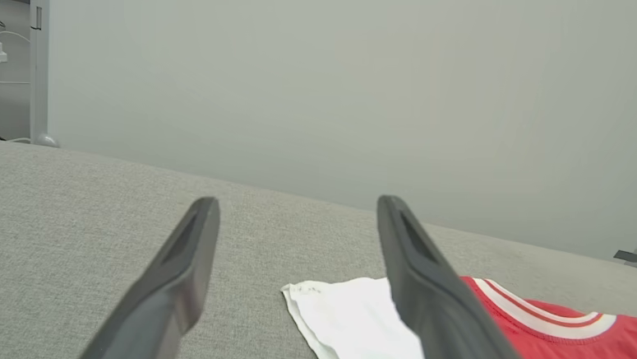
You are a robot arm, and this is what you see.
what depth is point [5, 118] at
1142 millimetres
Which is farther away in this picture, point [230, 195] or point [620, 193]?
point [620, 193]
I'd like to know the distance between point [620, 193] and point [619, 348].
564 millimetres
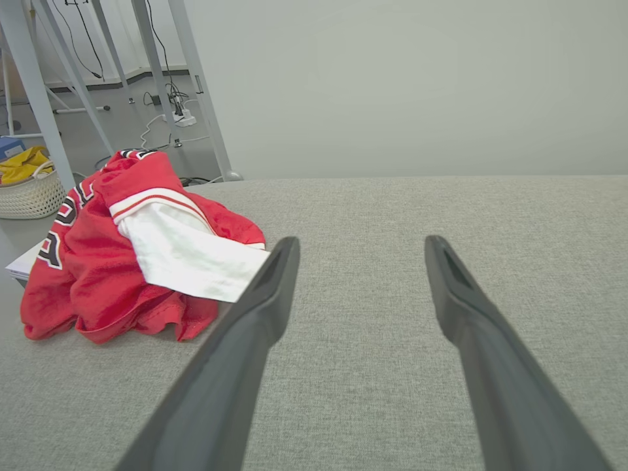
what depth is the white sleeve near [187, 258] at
250 millimetres
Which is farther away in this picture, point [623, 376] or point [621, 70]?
point [621, 70]
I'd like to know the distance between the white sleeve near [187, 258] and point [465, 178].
367 millimetres
